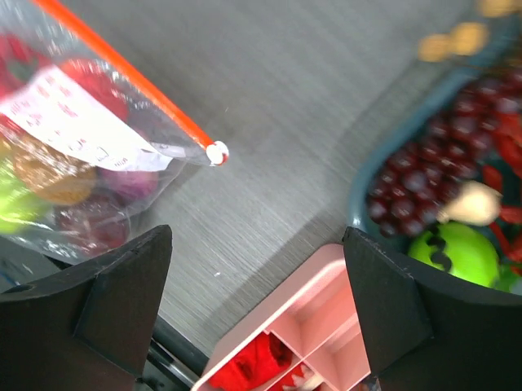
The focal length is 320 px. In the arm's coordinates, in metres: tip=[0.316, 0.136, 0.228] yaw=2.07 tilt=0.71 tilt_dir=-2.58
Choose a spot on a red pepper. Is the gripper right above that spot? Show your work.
Red pepper: at (492, 177)
Where the gripper would land: (270, 179)
Gap right in the image ≈ 0.231 m
Gap up in the image ≈ 0.008 m
Image right, in the arm's axes = (cos(yaw), sin(yaw)) = (cos(2.07), sin(2.07)) = (-0.479, 0.878)
Image up, in the arm's axes = (-sin(yaw), cos(yaw)) = (-0.878, -0.479)
Move = gap right × image right + gap up × image up = 0.231 × (-0.479, 0.878) + 0.008 × (-0.878, -0.479) = (-0.118, 0.199) m
Target = tip + move = (0.316, 0.136) + (-0.118, 0.199) = (0.198, 0.335) m
Length of the move = √((-0.118)² + 0.199²) = 0.231 m
Lined up (within 0.02 m)? 0.231 ≥ 0.02, so no
